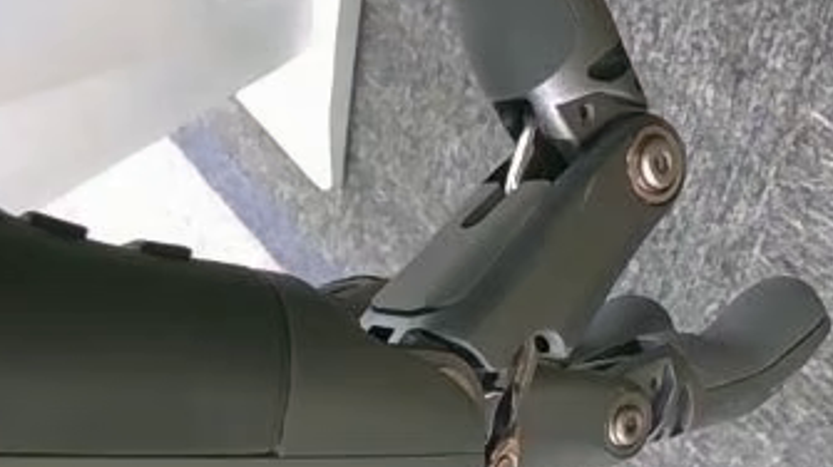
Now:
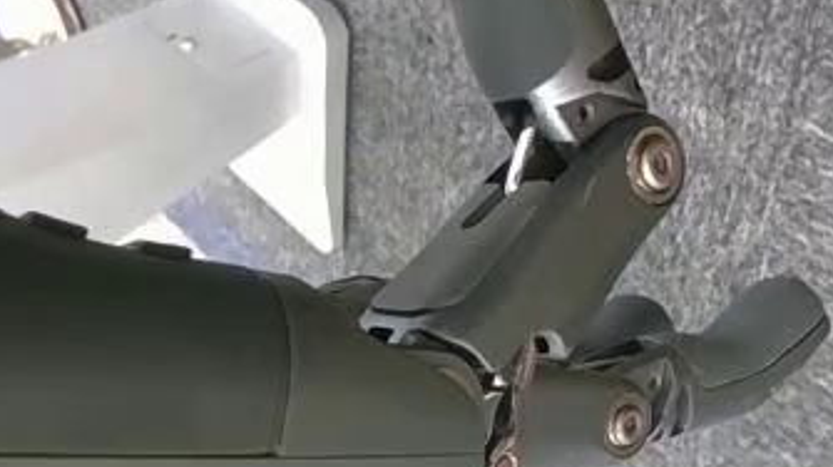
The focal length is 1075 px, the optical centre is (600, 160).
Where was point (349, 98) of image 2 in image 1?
[359, 38]
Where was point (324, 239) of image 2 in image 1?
[323, 176]
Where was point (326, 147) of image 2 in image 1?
[333, 85]
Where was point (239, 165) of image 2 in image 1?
[245, 94]
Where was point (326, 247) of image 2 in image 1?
[325, 184]
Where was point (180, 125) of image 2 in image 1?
[189, 52]
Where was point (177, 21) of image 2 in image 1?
out of view
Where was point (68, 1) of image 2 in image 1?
out of view
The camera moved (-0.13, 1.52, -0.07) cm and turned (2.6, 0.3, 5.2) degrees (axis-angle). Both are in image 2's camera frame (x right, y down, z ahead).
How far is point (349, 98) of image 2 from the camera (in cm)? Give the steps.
Match in image 1: (359, 38)
Lens distortion: small
With the camera's turn undone = (359, 38) rotated by (-2.6, -0.3, -5.2) degrees = (346, 110)
Parallax in y = 110 - 98 = 12 px
Pixels from centre = 110 - 160 = -50 px
Depth = (focal length * move down - pixels from centre * move ahead) / parallax = (1075 * 1.52 - (-50) * (-0.07)) / 12 = (1634 - 3.5) / 12 = 1630.5 / 12 = 135.9 cm
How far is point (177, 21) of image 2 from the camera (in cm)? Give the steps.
Match in image 1: out of view, so can't triangulate
Depth ~ 132.4 cm
